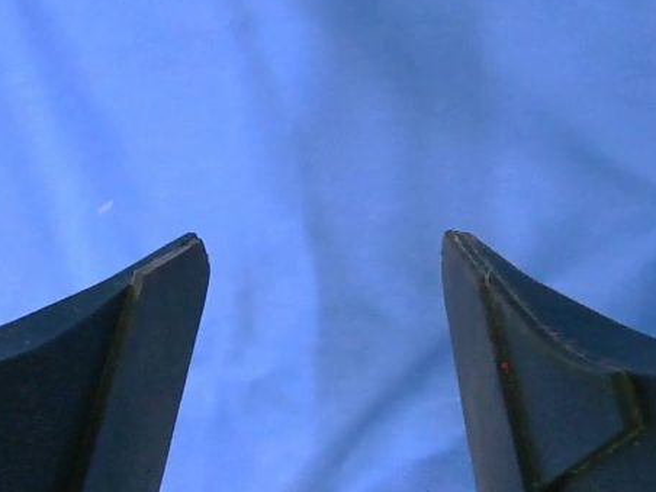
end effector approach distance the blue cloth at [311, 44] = 88 millimeters
